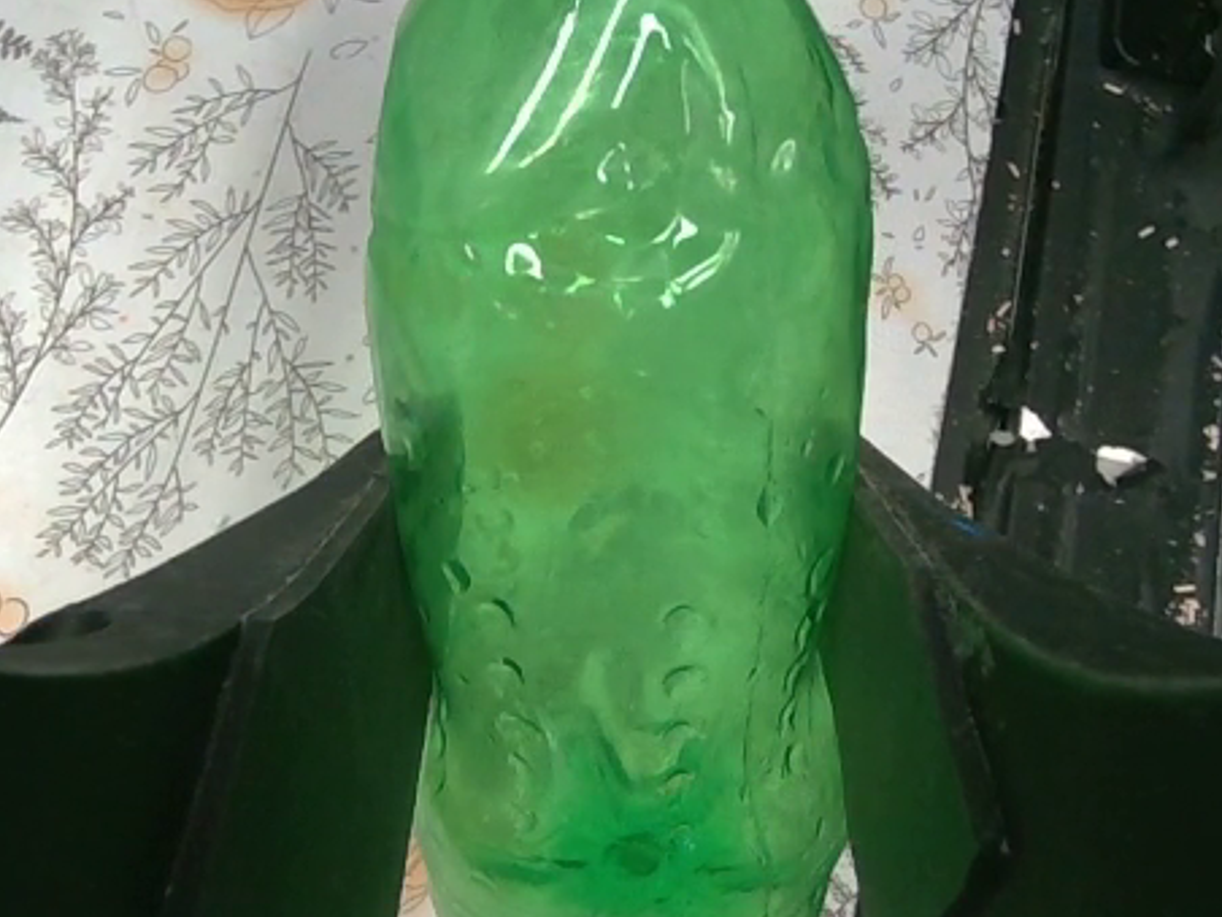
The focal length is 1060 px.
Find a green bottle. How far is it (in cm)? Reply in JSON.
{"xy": [620, 242], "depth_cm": 9.5}
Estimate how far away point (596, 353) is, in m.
0.10
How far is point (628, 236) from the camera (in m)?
0.10
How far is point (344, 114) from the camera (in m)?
0.31
